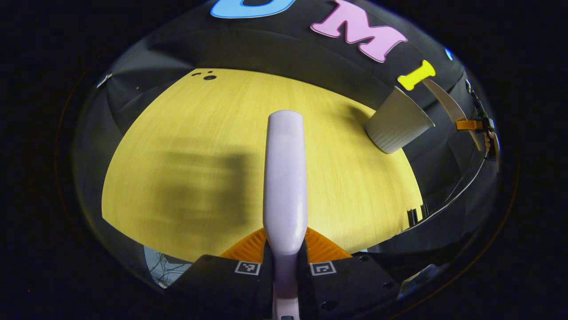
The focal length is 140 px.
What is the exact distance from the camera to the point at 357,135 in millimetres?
480

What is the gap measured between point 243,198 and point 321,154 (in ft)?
0.749

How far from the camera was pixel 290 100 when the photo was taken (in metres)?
0.477

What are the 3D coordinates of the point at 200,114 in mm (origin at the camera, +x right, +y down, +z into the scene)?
(-228, -150, 319)

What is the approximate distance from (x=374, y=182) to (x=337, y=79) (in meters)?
0.573

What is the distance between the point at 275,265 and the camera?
8.9cm

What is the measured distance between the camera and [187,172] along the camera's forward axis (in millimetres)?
232

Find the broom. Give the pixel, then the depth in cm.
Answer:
(285, 178), 11.5 cm

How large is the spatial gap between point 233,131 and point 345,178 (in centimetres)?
30.9

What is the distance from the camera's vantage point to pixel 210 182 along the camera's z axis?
23.7 cm

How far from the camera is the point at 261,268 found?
0.064 meters

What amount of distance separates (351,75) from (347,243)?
0.756m

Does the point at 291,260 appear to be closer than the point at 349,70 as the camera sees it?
Yes

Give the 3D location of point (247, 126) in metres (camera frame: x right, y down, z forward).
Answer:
(-0.092, -0.104, 0.341)

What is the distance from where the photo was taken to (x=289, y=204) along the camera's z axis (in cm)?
10.7

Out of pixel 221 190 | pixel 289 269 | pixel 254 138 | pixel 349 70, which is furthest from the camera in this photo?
pixel 349 70

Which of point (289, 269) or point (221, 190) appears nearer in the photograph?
point (289, 269)

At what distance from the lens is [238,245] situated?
0.097 metres
